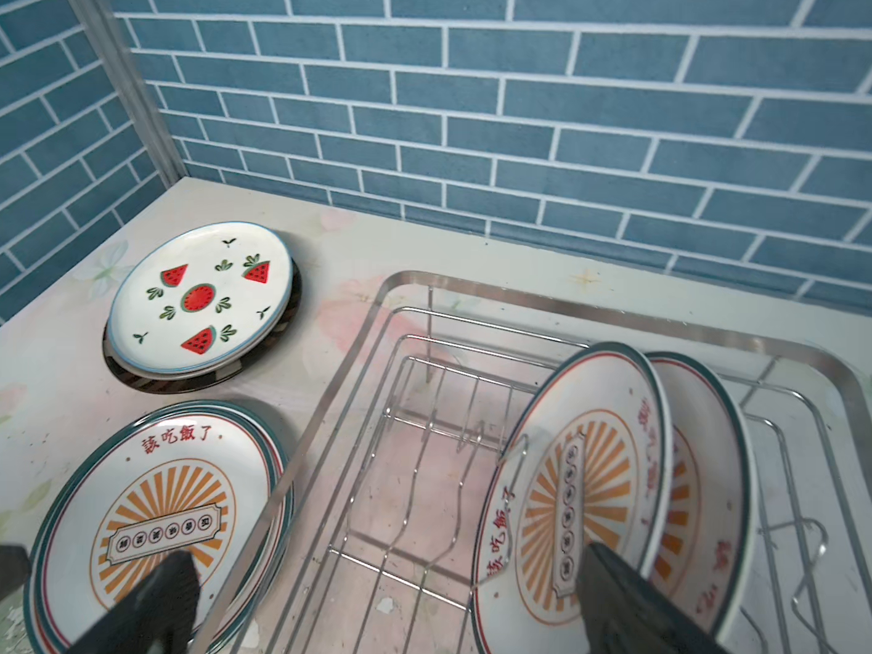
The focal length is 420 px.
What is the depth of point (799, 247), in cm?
42.3
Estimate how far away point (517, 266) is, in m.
0.500
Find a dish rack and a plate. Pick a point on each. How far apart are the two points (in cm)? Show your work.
Dish rack: pixel (452, 357), depth ≈ 42.9 cm
Plate: pixel (201, 299), depth ≈ 47.5 cm
Difference in the image plane ≈ 28.5 cm
Depth difference = 47.5 - 42.9 = 4.6 cm
Distance = √(difference in the image plane² + depth difference²) = √(28.5² + 4.6²) = 28.9 cm
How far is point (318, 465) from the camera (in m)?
0.367
